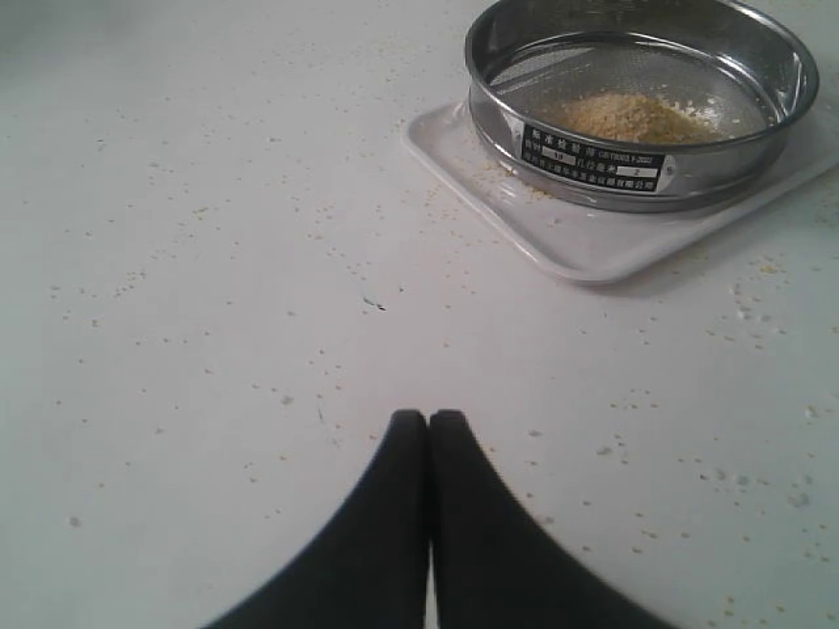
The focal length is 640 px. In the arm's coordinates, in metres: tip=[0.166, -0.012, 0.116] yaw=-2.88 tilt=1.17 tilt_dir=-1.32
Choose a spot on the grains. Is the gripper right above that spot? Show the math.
Grains: pixel (632, 117)
Where the gripper would land: below the picture
Gap right in the picture: about 0.124 m
Gap up in the picture: about 0.274 m
Picture right, in the arm's axes = (cos(yaw), sin(yaw)) = (cos(-2.88), sin(-2.88)) = (-0.966, -0.259)
Picture up, in the arm's axes = (-sin(yaw), cos(yaw)) = (0.259, -0.966)
Move = gap right * picture right + gap up * picture up = 0.124 * (-0.966, -0.259) + 0.274 * (0.259, -0.966) = (-0.049, -0.297) m
New position = tip + move = (0.166, -0.012) + (-0.049, -0.297) = (0.117, -0.309) m
Distance to move = sqrt((-0.049)^2 + (-0.297)^2) = 0.301 m
Lined up (within 0.02 m)? 0.301 >= 0.02, so no
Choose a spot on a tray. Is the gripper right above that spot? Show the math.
Tray: pixel (590, 241)
Where the gripper would land: below the picture
Gap right in the picture: about 0.092 m
Gap up in the picture: about 0.201 m
Picture right, in the arm's axes = (cos(yaw), sin(yaw)) = (cos(-2.88), sin(-2.88)) = (-0.966, -0.259)
Picture up, in the arm's axes = (-sin(yaw), cos(yaw)) = (0.259, -0.966)
Move = gap right * picture right + gap up * picture up = 0.092 * (-0.966, -0.259) + 0.201 * (0.259, -0.966) = (-0.037, -0.218) m
New position = tip + move = (0.166, -0.012) + (-0.037, -0.218) = (0.129, -0.230) m
Distance to move = sqrt((-0.037)^2 + (-0.218)^2) = 0.221 m
Lined up (within 0.02 m)? 0.221 >= 0.02, so no
